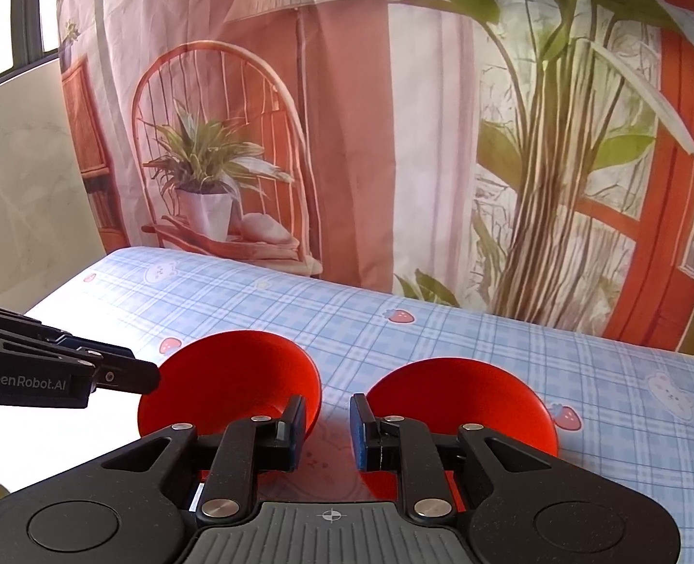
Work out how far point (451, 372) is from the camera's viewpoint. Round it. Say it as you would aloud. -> twenty-two centimetres
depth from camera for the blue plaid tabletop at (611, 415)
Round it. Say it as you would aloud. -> twenty-two centimetres
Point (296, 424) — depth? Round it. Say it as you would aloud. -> ten centimetres
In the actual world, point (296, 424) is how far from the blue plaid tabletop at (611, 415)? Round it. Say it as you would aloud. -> twenty-seven centimetres
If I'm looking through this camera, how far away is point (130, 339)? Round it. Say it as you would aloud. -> thirty-four centimetres
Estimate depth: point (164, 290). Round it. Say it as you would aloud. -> forty-two centimetres
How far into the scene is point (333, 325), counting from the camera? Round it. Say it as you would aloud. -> thirty-four centimetres
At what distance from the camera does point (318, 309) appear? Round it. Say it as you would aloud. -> thirty-seven centimetres
